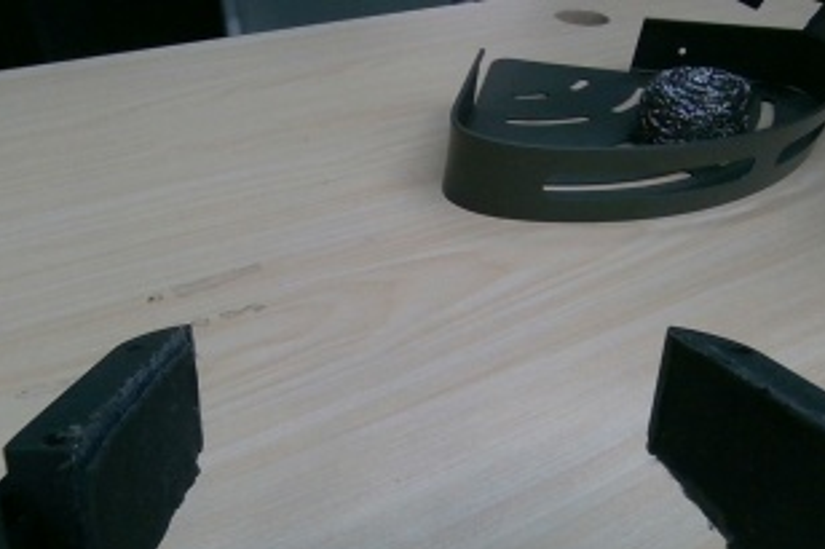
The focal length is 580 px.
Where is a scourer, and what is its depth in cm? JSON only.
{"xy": [697, 105], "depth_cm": 31.5}
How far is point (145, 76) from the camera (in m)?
0.42
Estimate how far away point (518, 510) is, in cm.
18.1
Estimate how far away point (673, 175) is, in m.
0.30
